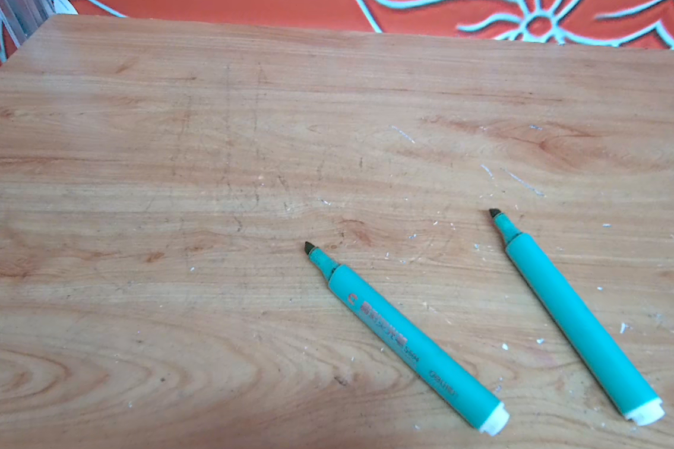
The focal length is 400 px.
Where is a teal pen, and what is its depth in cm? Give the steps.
Pixel: (448, 378)
Opposite edges: (307, 255), (502, 427)
Size in pixels = sqrt((502 - 307)^2 + (427 - 255)^2) = 260 px
Actual size ≈ 11.8 cm
Depth = focal length * actual size / size in pixels = 400 * 11.8 / 260 = 18.2 cm
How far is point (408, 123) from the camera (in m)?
0.300
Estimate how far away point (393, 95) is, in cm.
32.2
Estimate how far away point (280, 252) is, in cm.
22.5
